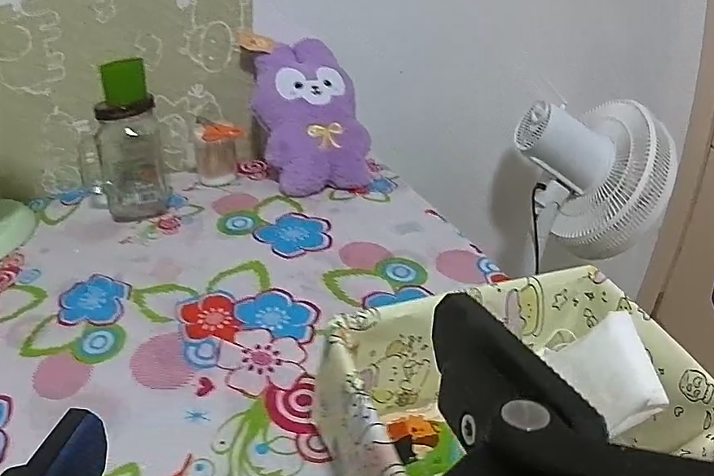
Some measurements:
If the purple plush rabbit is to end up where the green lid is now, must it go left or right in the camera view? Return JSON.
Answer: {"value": "left"}
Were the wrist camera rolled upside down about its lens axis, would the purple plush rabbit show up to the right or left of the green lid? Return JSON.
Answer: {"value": "left"}
